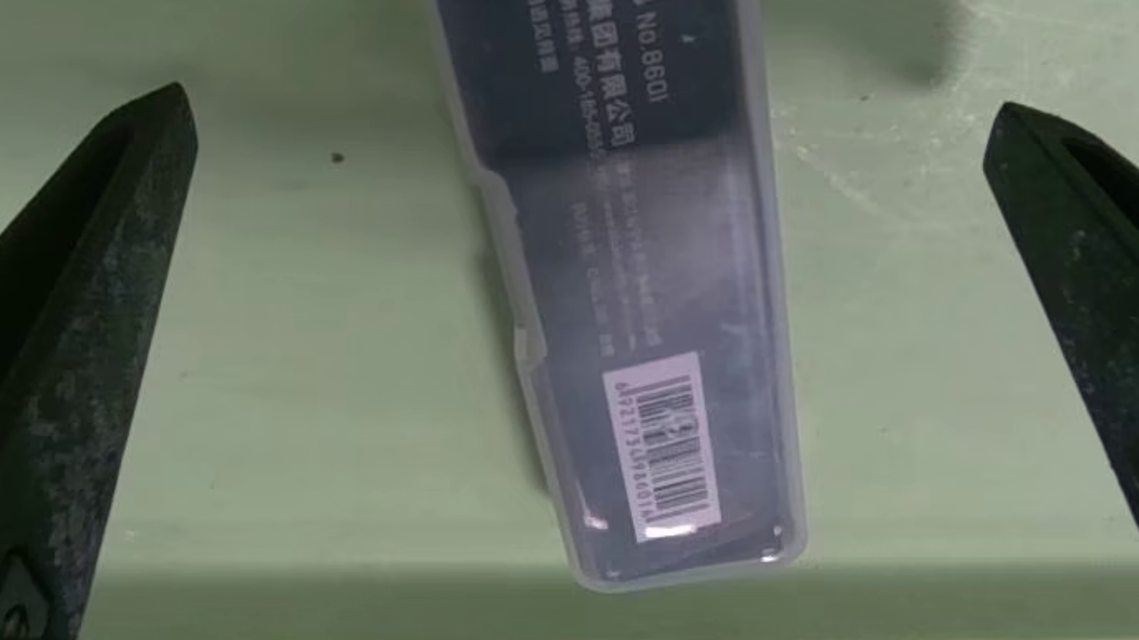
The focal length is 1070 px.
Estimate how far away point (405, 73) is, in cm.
13.4
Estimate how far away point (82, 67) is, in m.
0.132
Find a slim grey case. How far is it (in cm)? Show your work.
Location: (614, 193)
Opposite edges: (447, 85), (760, 47)
Size in the image = sqrt((760 - 447)^2 + (85 - 47)^2) = 315 px
Actual size: about 3.5 cm
Distance from the camera = focal length * actual size / size in the image = 1070 * 3.5 / 315 = 11.9 cm
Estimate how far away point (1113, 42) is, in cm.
13.5
